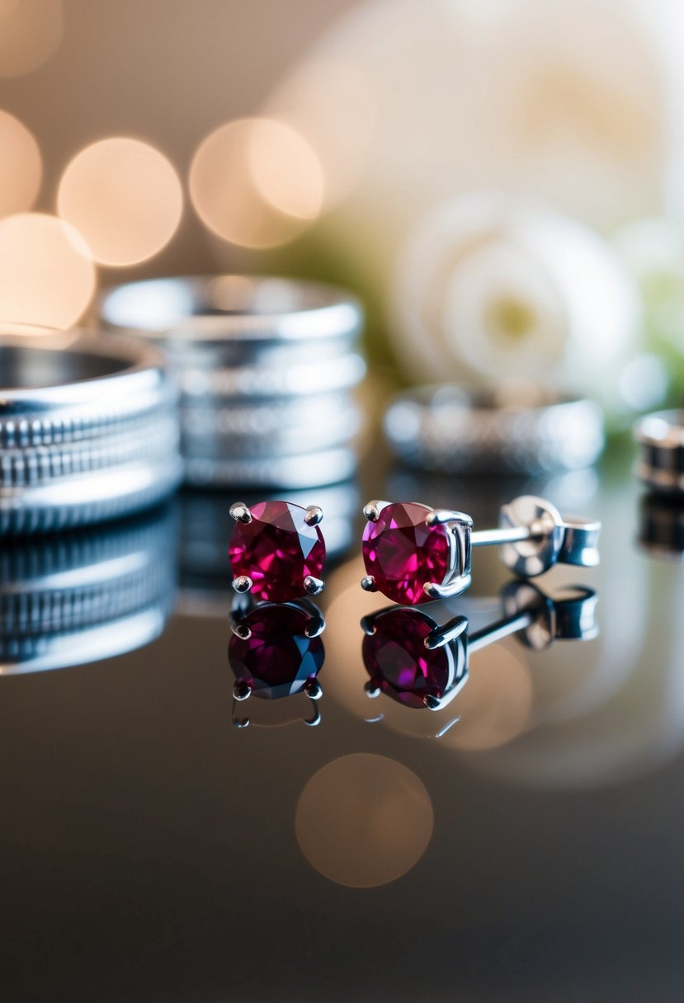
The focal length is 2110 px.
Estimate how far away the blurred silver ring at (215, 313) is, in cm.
17.5
